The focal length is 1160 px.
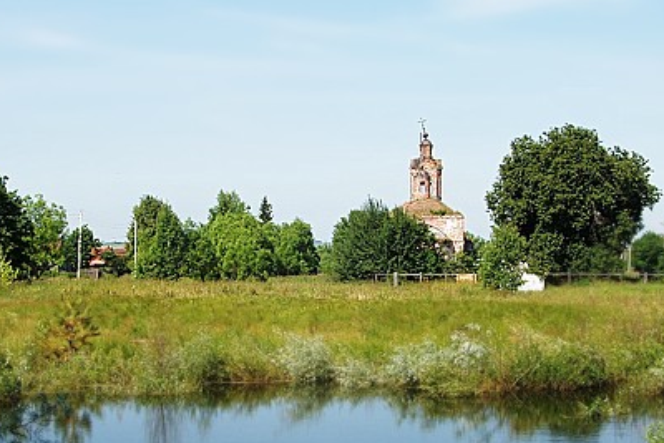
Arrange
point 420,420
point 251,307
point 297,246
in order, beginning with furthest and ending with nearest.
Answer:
point 297,246
point 251,307
point 420,420

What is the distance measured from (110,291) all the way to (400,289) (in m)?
11.4

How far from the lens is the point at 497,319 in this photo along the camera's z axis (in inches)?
1381

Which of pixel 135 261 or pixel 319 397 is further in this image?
pixel 135 261

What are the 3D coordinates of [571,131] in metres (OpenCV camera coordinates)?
(11.73, -4.38, 57.04)

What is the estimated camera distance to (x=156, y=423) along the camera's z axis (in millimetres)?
24619

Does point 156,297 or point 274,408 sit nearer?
point 274,408

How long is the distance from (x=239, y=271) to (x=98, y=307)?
26732 millimetres

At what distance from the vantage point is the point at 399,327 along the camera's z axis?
34.5 meters

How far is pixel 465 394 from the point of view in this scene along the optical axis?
92.5ft

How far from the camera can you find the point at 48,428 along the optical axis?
23745 mm

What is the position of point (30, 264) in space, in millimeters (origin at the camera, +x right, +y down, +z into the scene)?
(-13989, 2004, 53839)

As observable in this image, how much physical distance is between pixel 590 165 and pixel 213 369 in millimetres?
30854

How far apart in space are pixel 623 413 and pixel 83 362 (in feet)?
41.6

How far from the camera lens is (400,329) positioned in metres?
34.3

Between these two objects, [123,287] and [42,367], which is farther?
[123,287]

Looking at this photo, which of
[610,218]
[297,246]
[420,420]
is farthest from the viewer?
[297,246]

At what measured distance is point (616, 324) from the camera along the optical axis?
32.6 meters

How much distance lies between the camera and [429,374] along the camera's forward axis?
93.6 feet

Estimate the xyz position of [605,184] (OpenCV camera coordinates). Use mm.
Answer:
(13000, -1735, 55490)

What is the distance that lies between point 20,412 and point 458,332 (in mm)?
11660

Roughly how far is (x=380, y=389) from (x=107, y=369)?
6837mm

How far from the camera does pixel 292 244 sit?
238 feet
